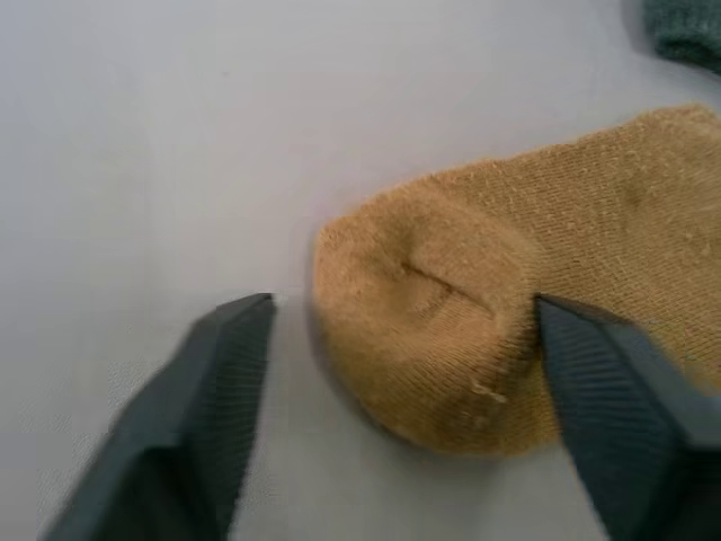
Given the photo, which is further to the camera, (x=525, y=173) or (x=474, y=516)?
(x=525, y=173)

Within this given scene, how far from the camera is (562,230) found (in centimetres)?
11.1

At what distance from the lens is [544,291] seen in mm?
102

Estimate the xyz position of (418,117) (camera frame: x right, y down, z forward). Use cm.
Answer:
(1.7, -4.6, 13.2)

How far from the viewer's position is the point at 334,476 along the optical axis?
0.088 m

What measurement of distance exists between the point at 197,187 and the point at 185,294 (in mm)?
30

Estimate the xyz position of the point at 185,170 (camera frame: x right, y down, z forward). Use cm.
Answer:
(-4.6, -2.7, 11.6)

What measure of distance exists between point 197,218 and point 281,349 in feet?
0.131

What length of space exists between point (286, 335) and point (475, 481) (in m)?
0.052

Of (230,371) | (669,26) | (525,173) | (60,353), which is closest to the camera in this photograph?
(230,371)

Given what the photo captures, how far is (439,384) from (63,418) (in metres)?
0.076

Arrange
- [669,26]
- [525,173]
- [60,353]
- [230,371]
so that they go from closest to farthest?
[230,371]
[60,353]
[525,173]
[669,26]

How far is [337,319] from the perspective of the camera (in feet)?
0.316

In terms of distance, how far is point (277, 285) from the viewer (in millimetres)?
103

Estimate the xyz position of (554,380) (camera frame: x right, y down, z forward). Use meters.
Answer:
(0.036, 0.020, 0.083)

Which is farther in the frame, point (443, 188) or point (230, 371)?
point (443, 188)

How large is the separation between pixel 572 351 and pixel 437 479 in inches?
1.54

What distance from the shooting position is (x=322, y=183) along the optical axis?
117mm

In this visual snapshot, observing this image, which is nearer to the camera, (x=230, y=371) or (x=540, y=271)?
(x=230, y=371)

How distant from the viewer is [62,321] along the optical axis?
0.096 m

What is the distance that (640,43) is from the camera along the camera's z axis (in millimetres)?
169

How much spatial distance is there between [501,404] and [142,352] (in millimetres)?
77

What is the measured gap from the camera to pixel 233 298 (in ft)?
0.333
